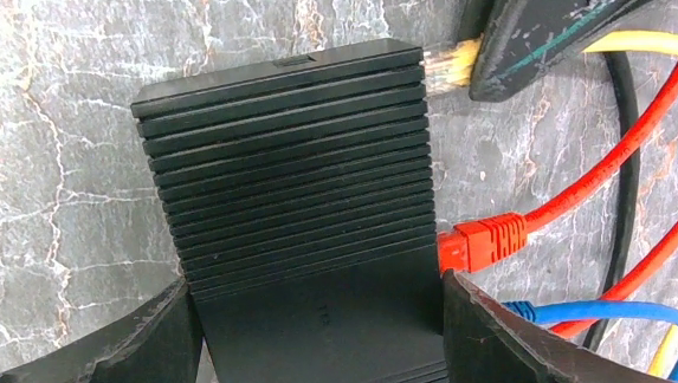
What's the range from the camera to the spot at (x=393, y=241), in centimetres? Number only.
13.3
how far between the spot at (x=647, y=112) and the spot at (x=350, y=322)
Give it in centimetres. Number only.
13.5
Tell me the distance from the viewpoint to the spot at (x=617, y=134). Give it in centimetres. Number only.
21.3
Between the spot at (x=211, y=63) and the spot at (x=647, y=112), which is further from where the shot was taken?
spot at (x=647, y=112)
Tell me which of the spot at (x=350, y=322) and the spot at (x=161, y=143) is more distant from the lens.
spot at (x=350, y=322)
